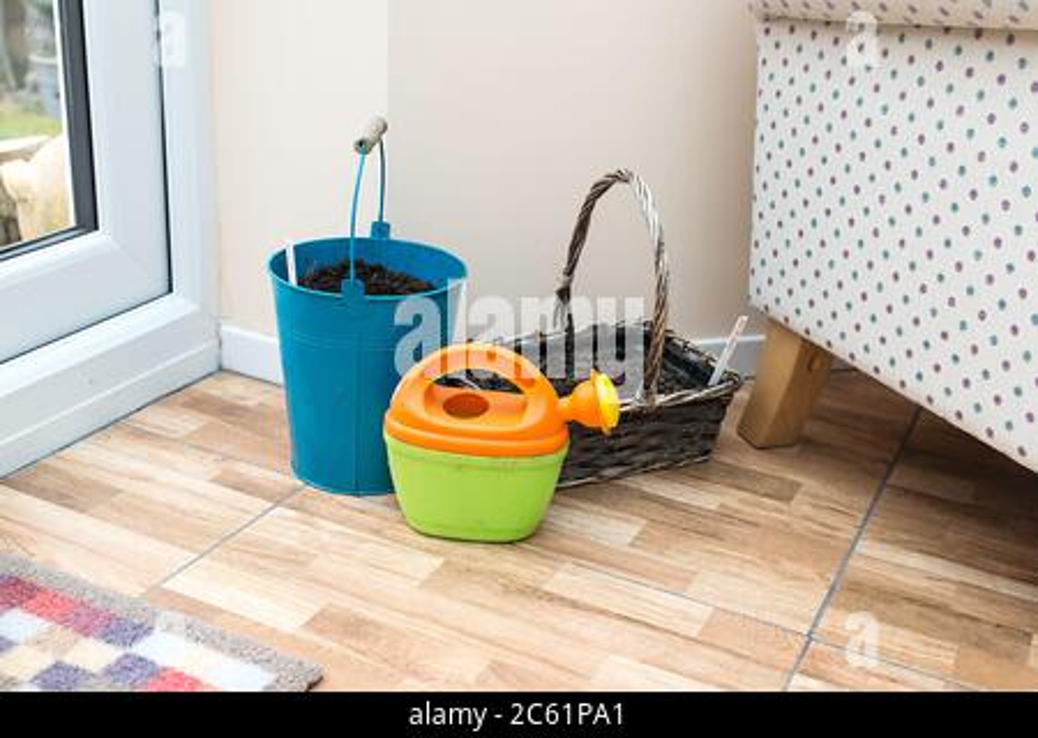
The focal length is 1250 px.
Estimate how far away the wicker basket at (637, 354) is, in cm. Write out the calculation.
Endpoints: (620, 170), (620, 478)
True size ≈ 33.9 cm
Size in pixels = 478 - 170 = 308 px
Distance from the camera = focal length * true size / size in pixels = 1250 * 33.9 / 308 = 137.6 cm
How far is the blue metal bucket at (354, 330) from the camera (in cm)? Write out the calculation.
Endpoints: (382, 120), (343, 494)
True size ≈ 38.1 cm
Size in pixels = sqrt((382 - 343)^2 + (494 - 120)^2) = 376 px
Distance from the camera = focal length * true size / size in pixels = 1250 * 38.1 / 376 = 126.7 cm
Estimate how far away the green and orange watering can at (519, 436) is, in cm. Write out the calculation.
Endpoints: (383, 425), (617, 425)
True size ≈ 22.3 cm
Size in pixels = 617 - 383 = 234 px
Distance from the camera = focal length * true size / size in pixels = 1250 * 22.3 / 234 = 119.1 cm
